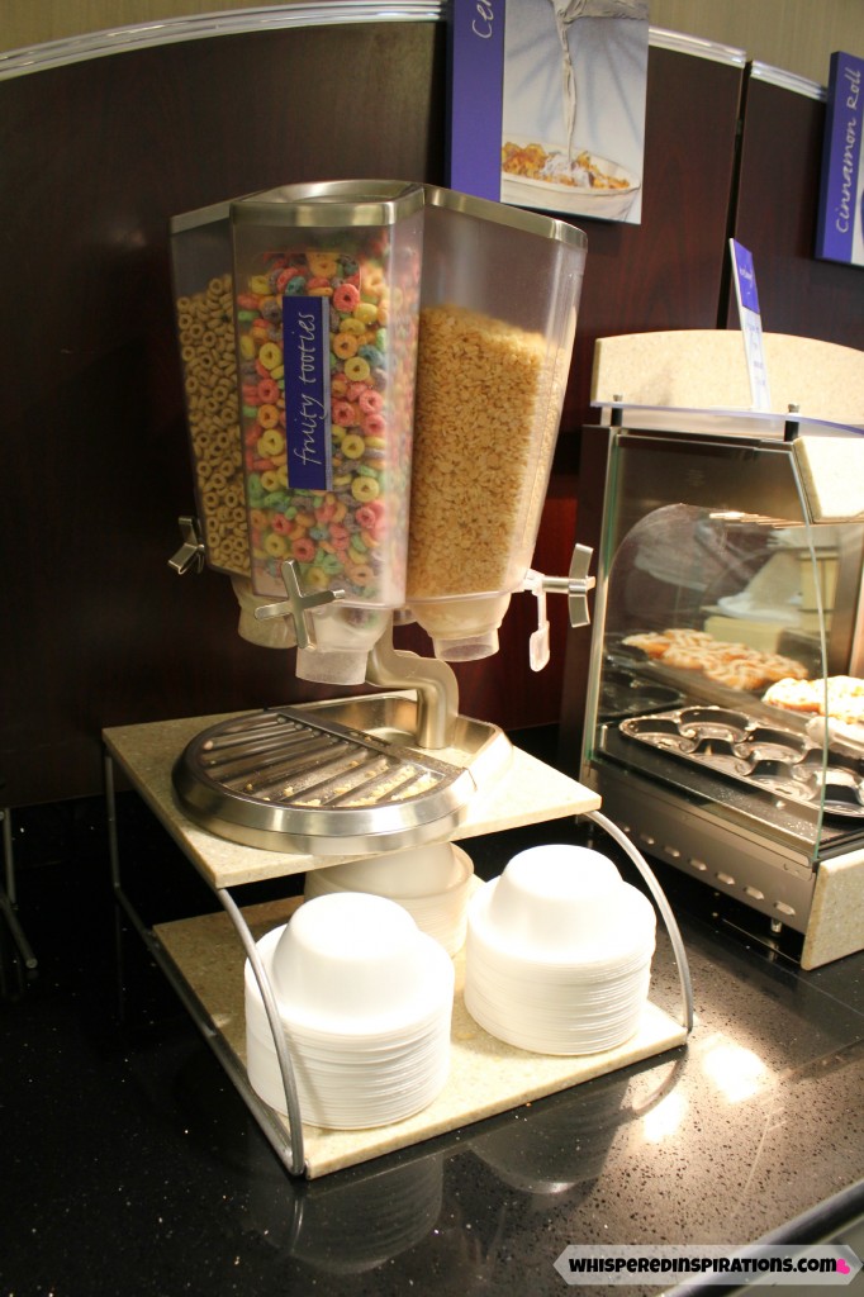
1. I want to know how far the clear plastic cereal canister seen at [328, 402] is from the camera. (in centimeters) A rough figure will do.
I'd say 108 centimeters.
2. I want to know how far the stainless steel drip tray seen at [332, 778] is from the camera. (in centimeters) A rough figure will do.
I'd say 121 centimeters.
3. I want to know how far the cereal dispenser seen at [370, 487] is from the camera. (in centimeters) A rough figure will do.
I'd say 110 centimeters.
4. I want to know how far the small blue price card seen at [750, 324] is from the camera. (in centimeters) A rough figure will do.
I'd say 148 centimeters.
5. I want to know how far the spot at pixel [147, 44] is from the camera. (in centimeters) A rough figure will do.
I'd say 128 centimeters.
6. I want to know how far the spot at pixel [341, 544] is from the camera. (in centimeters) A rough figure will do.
I'd say 112 centimeters.
